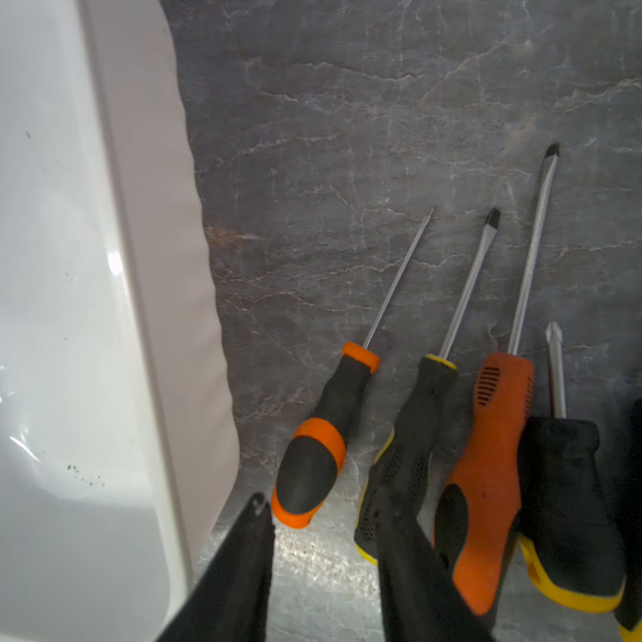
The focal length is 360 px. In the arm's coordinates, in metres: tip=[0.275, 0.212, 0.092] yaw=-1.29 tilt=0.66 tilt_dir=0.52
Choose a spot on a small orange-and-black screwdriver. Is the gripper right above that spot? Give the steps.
Small orange-and-black screwdriver: at (327, 434)
Where the gripper would land: (353, 456)
Gap right in the picture ≈ -0.009 m
Gap up in the picture ≈ 0.013 m
Picture right, in the arm's axes = (cos(yaw), sin(yaw)) = (cos(-1.29), sin(-1.29)) = (0.277, -0.961)
Picture up, in the arm's axes = (-sin(yaw), cos(yaw)) = (0.961, 0.277)
Move = gap right * picture right + gap up * picture up = -0.009 * (0.277, -0.961) + 0.013 * (0.961, 0.277) = (0.010, 0.012) m
Goal = tip + move = (0.275, 0.212) + (0.010, 0.012) = (0.285, 0.224) m
Distance to move = sqrt(0.010^2 + 0.012^2) = 0.016 m
Lined up (within 0.02 m)? 0.016 < 0.02, so yes
